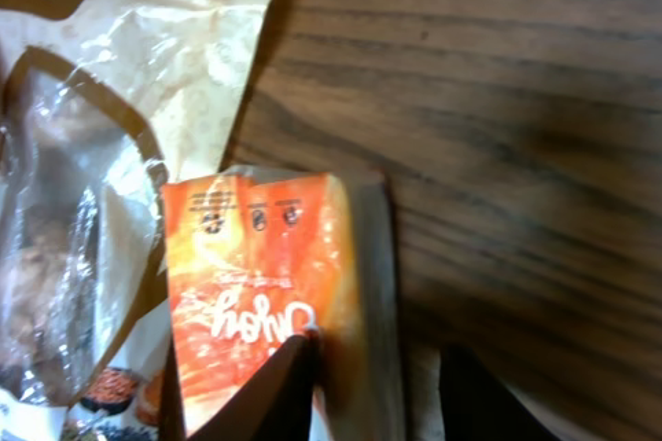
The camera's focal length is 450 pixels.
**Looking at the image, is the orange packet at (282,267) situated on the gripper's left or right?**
left

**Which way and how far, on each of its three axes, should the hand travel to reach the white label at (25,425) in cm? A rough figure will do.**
10 to the left, 4 down and 1 forward

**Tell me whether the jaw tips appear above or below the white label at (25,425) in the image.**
above

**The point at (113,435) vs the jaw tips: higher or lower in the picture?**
lower

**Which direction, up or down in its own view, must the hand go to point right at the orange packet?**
up

